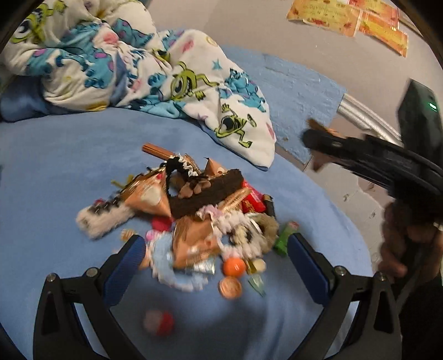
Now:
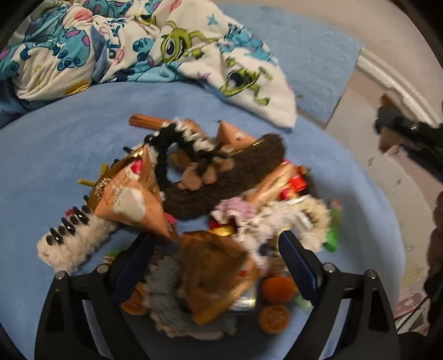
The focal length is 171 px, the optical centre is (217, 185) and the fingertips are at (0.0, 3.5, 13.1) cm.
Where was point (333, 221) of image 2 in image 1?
[284, 234]
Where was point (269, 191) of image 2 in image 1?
[232, 204]
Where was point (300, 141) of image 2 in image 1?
[273, 177]
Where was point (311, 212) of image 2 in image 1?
[264, 224]
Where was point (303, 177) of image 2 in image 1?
[264, 201]
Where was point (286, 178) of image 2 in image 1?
[244, 196]
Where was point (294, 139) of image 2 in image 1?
[268, 176]
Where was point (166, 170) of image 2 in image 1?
[168, 187]
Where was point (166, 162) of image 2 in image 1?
[169, 181]
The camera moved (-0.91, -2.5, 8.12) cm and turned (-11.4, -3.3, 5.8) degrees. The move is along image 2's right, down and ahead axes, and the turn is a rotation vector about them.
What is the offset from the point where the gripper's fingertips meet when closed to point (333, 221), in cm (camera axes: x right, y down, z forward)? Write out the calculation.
Same point in image 1: (284, 234)
Lens distortion: too large to triangulate
Estimated depth ~ 16.2 cm
Right of the camera ~ 13.6 cm
Down from the camera ~ 4.3 cm
From the fingertips = (right, down, depth) - fingertips = (13.6, 4.3, 16.2) - (0.0, 3.5, 13.1) = (13.6, 0.8, 3.1) cm
Between the fingers? no
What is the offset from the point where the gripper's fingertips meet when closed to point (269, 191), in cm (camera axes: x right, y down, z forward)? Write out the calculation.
Same point in image 1: (232, 204)
Lens distortion: small
Without the rotation = (232, 204) rotated by (11.4, 3.3, -5.8) degrees = (242, 168)
Parallax in x = 242 - 269 = -27 px
Pixels from centre = 242 - 217 = 25 px
Depth = (focal length * move right - pixels from centre * move ahead) / parallax = (171 * (-0.91) - 25 * 8.12) / (-27) = (-155.61 - 203) / (-27) = -358.61 / (-27) = 13.3 cm
Right of the camera ~ 4.2 cm
Down from the camera ~ 0.5 cm
From the fingertips = (right, down, depth) - fingertips = (4.2, 0.5, 13.3) - (0.0, 3.5, 13.1) = (4.2, -3.0, 0.2) cm
Between the fingers? no
